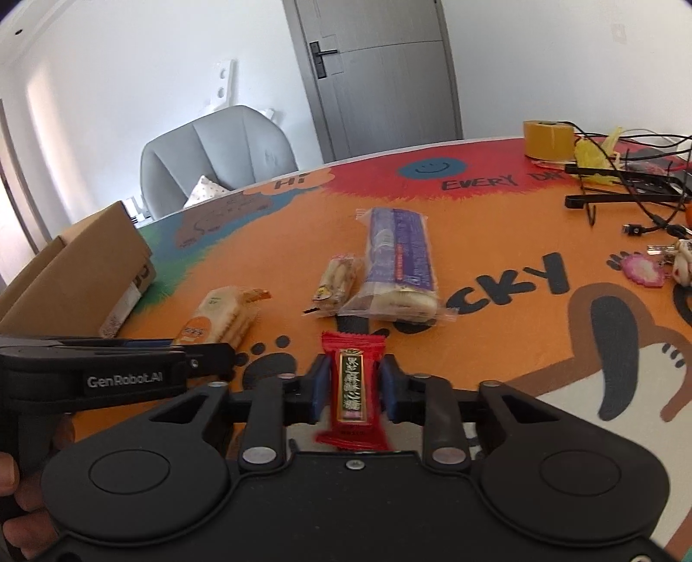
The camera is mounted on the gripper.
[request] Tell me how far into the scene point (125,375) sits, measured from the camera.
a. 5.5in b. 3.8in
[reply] b.
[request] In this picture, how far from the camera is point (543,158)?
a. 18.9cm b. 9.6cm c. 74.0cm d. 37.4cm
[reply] d.
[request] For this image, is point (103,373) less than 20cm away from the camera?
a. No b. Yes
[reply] b.
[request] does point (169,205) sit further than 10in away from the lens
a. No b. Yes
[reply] b.
